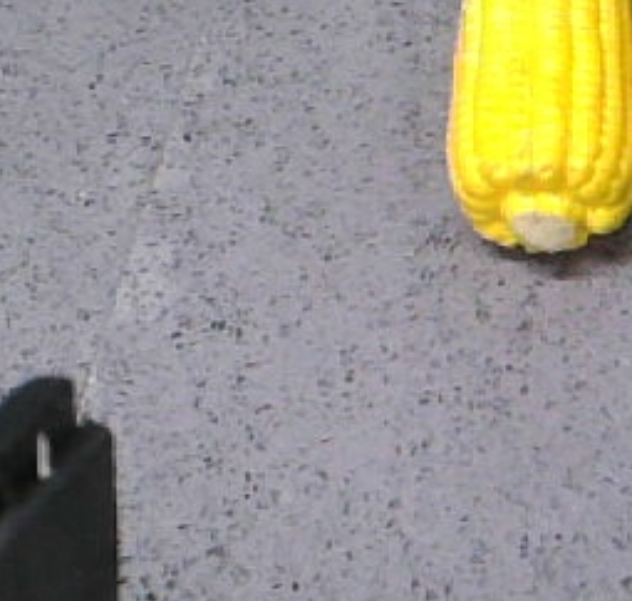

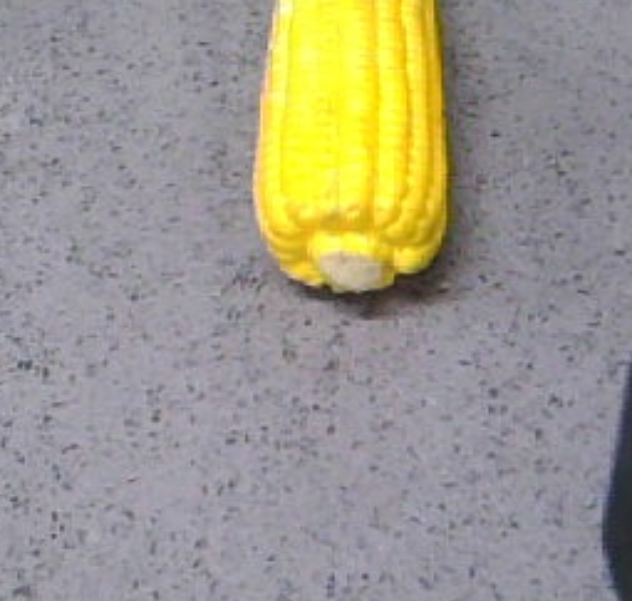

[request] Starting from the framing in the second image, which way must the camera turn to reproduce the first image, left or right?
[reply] left
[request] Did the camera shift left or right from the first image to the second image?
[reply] right
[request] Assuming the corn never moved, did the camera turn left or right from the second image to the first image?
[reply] left
